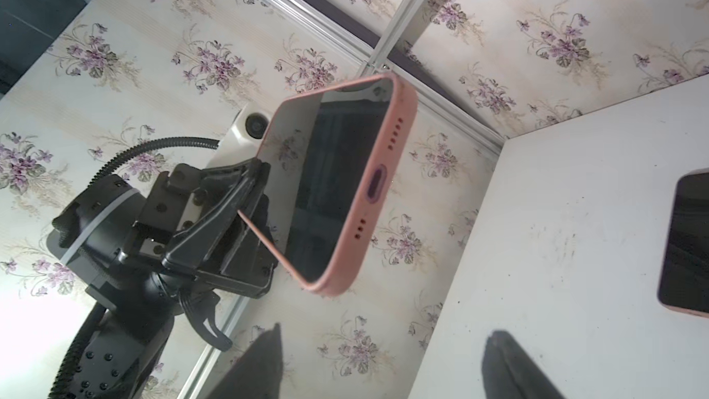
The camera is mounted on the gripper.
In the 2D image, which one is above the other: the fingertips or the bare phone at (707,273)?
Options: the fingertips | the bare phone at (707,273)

the bare phone at (707,273)

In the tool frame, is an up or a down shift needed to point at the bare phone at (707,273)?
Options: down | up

down

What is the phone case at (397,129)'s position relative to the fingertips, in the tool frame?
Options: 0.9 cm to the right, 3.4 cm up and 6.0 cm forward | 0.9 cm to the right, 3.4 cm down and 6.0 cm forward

0.9 cm to the right, 3.4 cm up and 6.0 cm forward

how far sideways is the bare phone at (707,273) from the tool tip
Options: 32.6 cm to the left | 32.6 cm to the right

32.6 cm to the right

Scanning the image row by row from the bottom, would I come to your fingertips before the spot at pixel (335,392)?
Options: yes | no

no

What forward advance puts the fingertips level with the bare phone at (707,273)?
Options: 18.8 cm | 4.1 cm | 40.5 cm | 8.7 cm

18.8 cm

